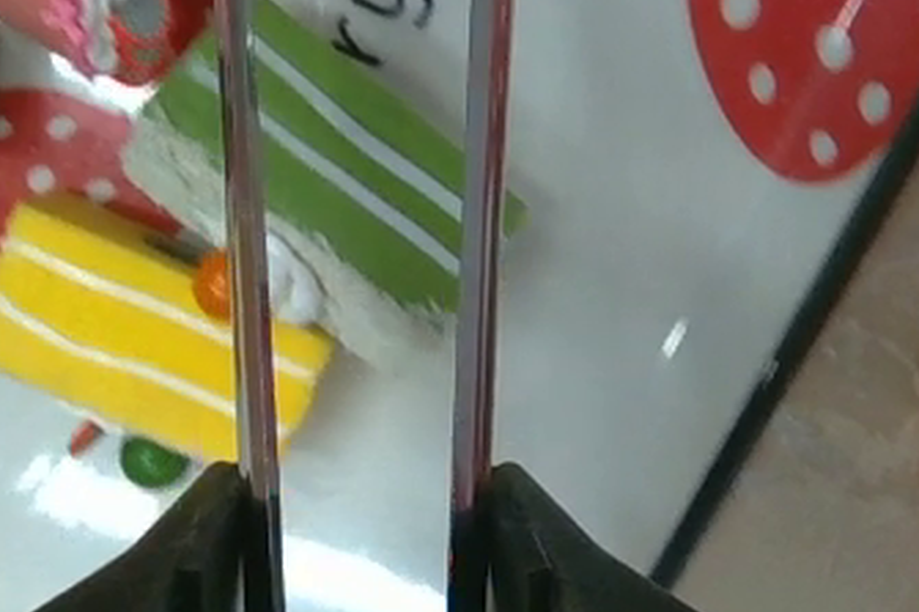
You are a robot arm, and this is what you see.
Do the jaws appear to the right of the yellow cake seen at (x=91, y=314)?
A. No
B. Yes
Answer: B.
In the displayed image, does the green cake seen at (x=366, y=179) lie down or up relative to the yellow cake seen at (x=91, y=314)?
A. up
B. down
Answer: A.
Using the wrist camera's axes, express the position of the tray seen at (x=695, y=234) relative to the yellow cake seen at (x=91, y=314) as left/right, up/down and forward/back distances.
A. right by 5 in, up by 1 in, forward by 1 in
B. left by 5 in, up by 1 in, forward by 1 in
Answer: A.
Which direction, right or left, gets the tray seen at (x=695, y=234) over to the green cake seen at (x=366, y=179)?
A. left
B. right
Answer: A.
